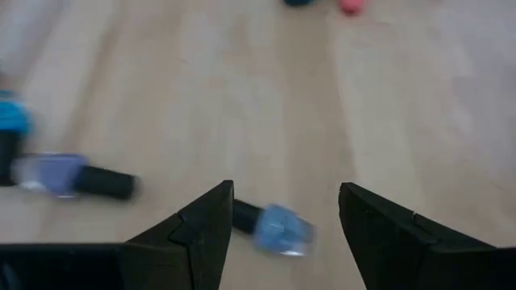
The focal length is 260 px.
**Suppose the frame were flipped horizontally; would the blue nail polish bottle @ (282, 232) then be leftward of the dark cap @ (101, 181)?
1. yes
2. no**
1

**With x set to the blue nail polish bottle @ (282, 232)'s center column, would img[:, x:] contain the dark cap @ (101, 181)'s center?
1. no
2. yes**
1

